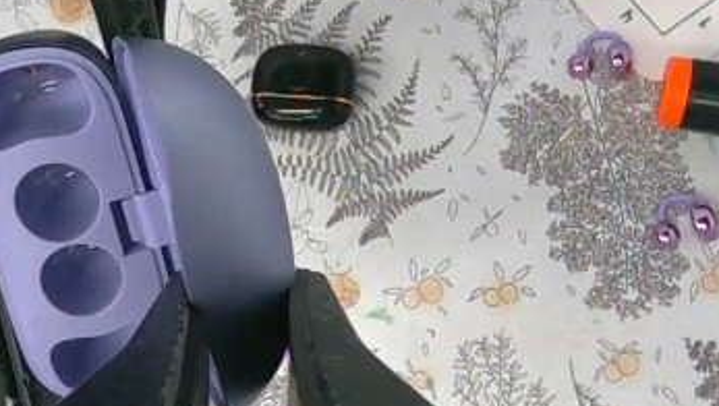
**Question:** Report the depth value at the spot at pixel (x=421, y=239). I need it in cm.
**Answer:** Around 45.0 cm.

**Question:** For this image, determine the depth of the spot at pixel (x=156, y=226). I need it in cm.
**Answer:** It's roughly 13.6 cm from the lens.

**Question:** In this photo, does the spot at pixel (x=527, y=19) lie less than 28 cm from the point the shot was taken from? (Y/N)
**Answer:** N

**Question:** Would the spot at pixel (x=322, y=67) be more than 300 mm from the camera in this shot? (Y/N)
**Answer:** Y

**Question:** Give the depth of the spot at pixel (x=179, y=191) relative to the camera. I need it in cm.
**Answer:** The spot at pixel (x=179, y=191) sits about 12.5 cm away.

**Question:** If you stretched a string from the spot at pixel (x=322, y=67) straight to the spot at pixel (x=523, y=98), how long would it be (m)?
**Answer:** Estimated: 0.100 m.

